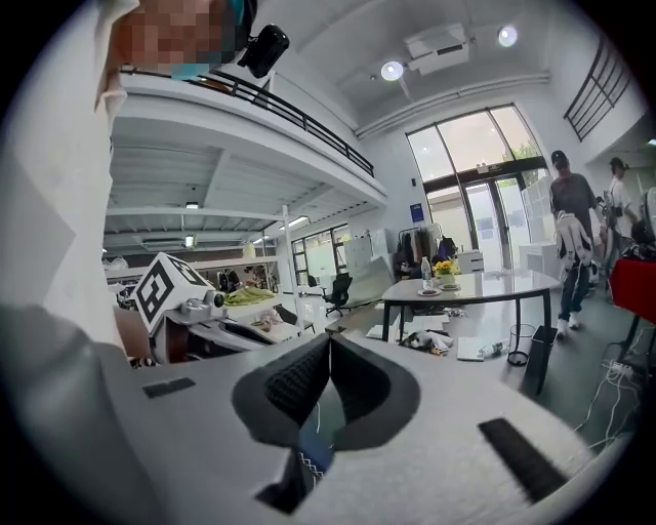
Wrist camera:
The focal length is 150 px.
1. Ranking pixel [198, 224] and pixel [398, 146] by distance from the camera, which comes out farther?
pixel [398, 146]
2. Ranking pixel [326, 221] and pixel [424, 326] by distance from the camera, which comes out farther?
pixel [326, 221]
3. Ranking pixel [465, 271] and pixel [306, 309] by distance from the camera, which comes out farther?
pixel [306, 309]
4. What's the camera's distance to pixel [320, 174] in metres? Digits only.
2.33
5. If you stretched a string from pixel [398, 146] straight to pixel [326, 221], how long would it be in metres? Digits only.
3.55
